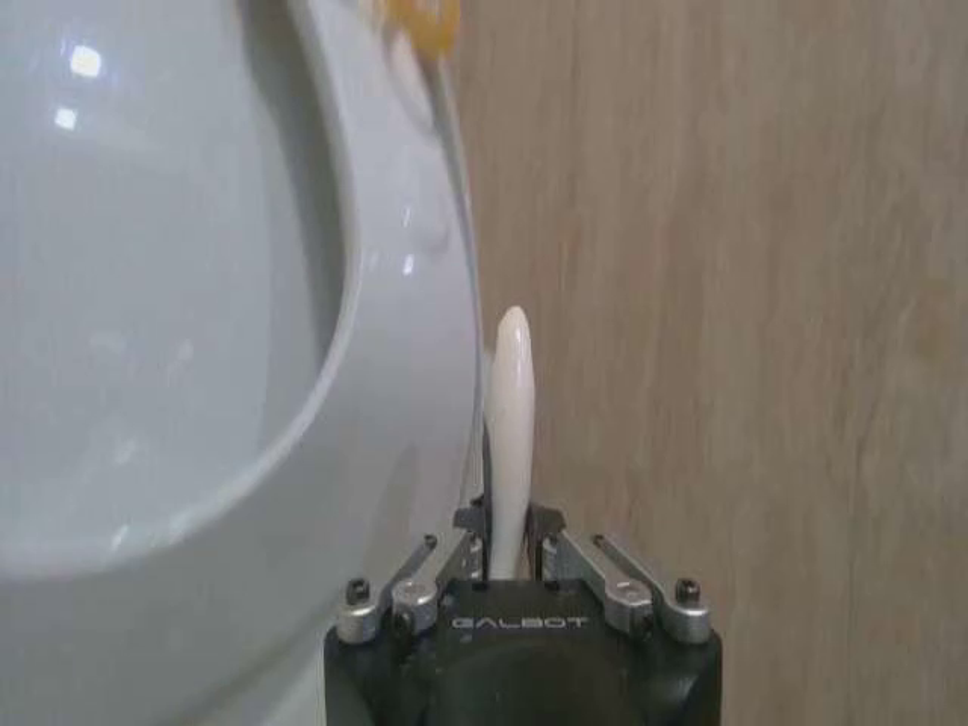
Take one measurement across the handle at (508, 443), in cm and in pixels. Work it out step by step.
Real size ≈ 1.9 cm
Edges: (489, 443), (533, 443)
Size in the image = 533 - 489 = 44 px
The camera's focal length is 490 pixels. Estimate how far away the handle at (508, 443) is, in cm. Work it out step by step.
Distance from the camera = focal length * real size / size in the image = 490 * 1.9 / 44 = 21.2 cm
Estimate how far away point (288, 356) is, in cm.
25.6
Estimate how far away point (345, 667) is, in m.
0.120
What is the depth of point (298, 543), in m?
0.221
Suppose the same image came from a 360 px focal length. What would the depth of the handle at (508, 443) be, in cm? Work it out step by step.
Distance from the camera = focal length * real size / size in the image = 360 * 1.9 / 44 = 15.5 cm
